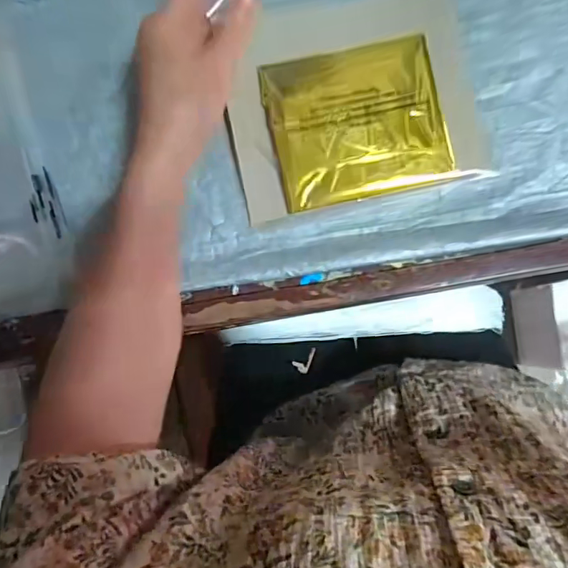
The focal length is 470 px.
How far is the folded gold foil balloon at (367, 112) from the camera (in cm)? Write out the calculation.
Endpoints: (269, 137), (439, 100)
Physical span ≈ 13.6 cm
Apparent span = sqrt((439 - 269)^2 + (137 - 100)^2) = 174 px
Depth = focal length * physical span / apparent span = 470 * 13.6 / 174 = 36.7 cm
